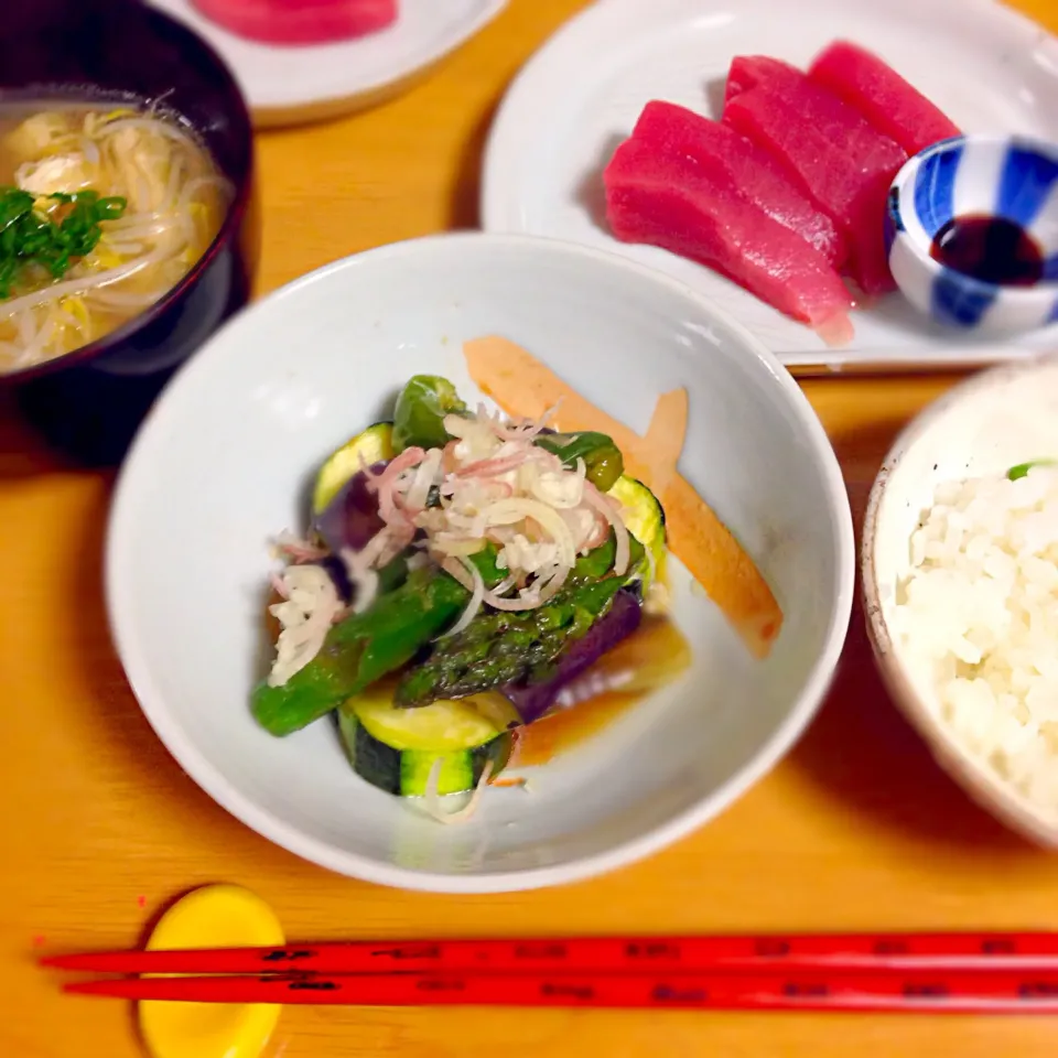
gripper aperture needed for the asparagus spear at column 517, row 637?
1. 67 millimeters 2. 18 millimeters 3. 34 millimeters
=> 2
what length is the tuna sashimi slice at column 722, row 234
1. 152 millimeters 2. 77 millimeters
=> 2
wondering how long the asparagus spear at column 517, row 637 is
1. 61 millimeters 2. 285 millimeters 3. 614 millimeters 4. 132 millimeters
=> 1
